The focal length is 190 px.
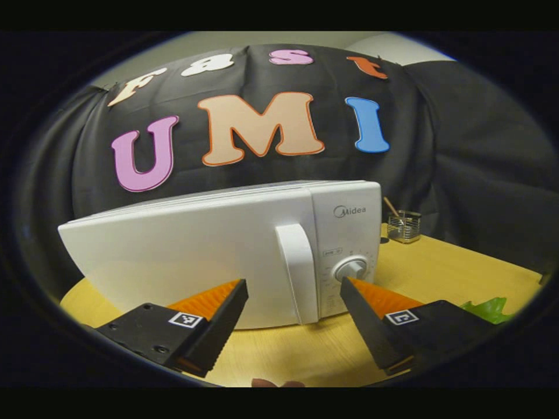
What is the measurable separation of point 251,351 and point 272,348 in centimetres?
2.8

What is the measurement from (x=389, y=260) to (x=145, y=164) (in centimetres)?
74.3

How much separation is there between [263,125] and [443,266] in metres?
0.61

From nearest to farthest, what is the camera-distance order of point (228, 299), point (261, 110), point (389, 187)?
point (228, 299) < point (261, 110) < point (389, 187)

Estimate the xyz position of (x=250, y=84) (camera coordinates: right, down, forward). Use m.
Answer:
(-0.098, -0.442, 0.451)

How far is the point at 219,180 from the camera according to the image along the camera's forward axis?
0.50 metres

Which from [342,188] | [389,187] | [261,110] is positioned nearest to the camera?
[342,188]

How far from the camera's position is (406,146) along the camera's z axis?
0.55m

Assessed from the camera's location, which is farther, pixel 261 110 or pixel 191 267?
pixel 261 110

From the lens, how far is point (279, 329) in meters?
0.21

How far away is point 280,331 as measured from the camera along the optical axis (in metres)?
0.21

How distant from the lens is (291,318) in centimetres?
20.1

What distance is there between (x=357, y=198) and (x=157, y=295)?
0.26 metres

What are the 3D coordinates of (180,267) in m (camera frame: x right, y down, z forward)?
(-0.104, 0.068, 0.166)

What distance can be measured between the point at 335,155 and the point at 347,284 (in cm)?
49.7

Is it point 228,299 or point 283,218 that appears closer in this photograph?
point 228,299

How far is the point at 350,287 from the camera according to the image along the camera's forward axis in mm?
125

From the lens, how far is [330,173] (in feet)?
1.82

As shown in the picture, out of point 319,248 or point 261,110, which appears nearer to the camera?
point 319,248

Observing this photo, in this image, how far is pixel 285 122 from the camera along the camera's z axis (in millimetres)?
491

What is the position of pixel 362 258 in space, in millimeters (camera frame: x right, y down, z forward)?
(90, 60, 182)

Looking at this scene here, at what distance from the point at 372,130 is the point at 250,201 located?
23.44 inches

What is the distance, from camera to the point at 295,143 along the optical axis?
0.51 m
